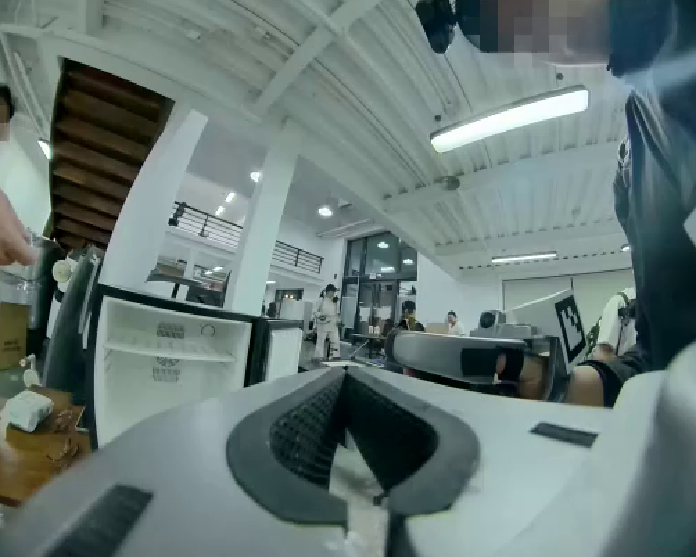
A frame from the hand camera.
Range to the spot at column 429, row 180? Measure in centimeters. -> 223.3 cm
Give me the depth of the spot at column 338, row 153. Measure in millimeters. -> 2011 mm
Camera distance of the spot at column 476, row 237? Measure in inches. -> 137.3 in
